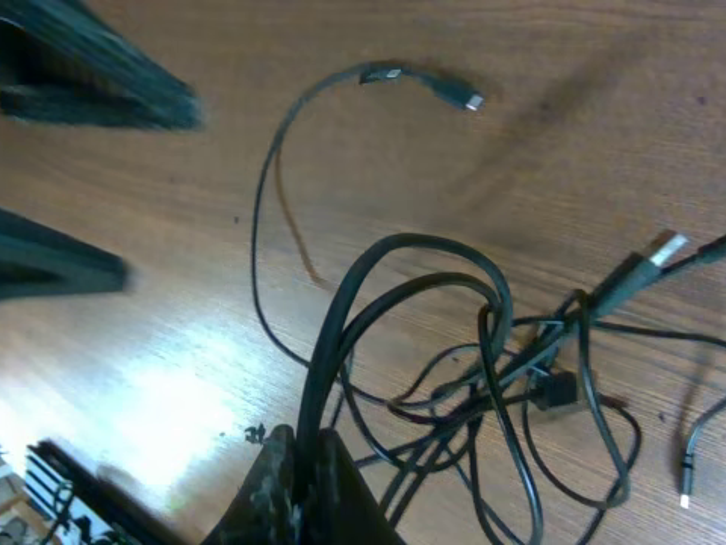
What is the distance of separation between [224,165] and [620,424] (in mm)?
331

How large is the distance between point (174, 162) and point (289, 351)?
203mm

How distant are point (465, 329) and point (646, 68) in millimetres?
170

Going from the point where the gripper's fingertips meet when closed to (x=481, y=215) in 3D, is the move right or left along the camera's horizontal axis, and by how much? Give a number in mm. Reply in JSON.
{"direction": "right", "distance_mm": 82}

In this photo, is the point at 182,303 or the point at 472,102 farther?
the point at 182,303

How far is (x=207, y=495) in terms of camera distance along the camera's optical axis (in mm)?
435

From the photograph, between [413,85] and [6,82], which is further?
[413,85]

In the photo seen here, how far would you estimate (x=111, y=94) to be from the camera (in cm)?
14.9

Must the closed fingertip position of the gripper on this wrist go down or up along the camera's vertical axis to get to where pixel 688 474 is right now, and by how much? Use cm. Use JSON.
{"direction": "down", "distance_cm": 6.9}

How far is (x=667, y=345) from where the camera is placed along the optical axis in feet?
0.88

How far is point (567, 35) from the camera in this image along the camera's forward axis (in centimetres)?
28.1

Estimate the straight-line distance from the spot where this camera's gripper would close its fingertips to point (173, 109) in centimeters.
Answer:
11.0

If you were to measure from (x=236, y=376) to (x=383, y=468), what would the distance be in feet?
0.47

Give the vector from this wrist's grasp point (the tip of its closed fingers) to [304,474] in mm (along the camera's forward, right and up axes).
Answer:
(-16, 1, 2)

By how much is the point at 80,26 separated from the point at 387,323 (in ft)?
0.84

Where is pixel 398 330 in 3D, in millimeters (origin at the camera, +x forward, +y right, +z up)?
(338, 23, -40)

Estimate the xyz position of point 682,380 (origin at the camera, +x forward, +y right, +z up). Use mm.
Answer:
(267, 162, -55)

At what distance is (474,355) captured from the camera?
0.32m

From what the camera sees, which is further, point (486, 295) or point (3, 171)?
point (3, 171)

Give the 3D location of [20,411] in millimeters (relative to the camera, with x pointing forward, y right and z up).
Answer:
(589, -443, -180)

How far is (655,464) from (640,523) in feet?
0.11

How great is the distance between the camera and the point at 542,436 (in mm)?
300

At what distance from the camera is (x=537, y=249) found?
295mm

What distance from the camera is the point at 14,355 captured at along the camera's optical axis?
1.925 ft

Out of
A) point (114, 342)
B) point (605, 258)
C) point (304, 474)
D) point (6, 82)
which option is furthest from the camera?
point (114, 342)

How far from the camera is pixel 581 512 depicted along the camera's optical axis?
29.3 centimetres

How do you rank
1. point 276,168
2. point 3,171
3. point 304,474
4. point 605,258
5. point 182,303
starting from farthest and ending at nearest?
point 3,171 → point 182,303 → point 276,168 → point 605,258 → point 304,474
